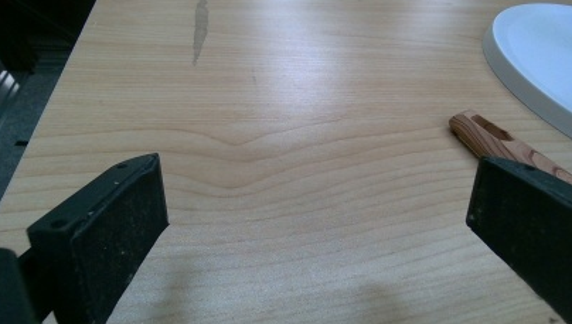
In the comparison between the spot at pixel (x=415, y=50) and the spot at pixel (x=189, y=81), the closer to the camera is the spot at pixel (x=189, y=81).
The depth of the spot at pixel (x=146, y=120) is 15.4 cm.
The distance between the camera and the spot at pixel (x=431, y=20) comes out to 25.8 cm.
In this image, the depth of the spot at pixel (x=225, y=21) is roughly 22.0 cm.
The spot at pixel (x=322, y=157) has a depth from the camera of 15.1 cm.
